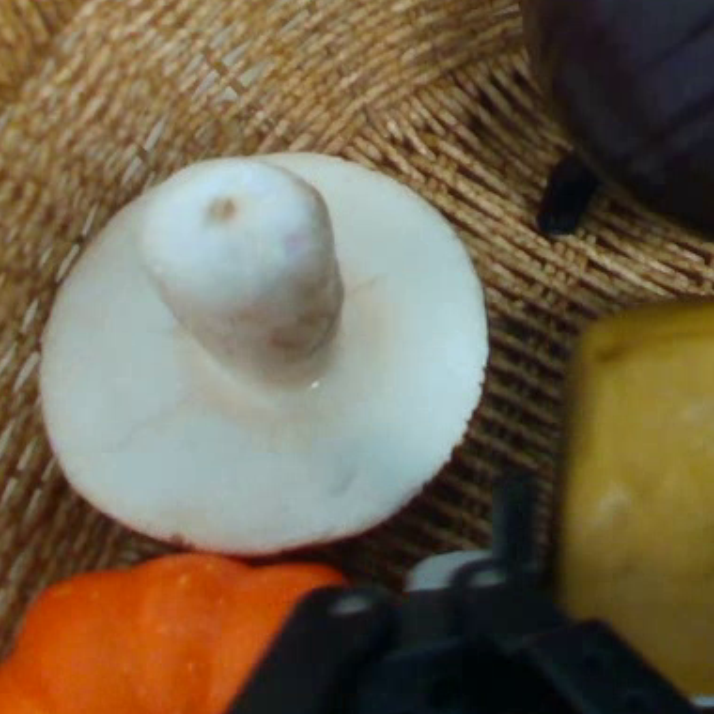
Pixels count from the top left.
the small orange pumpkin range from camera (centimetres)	17.6
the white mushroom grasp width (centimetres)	7.8
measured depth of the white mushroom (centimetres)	18.0
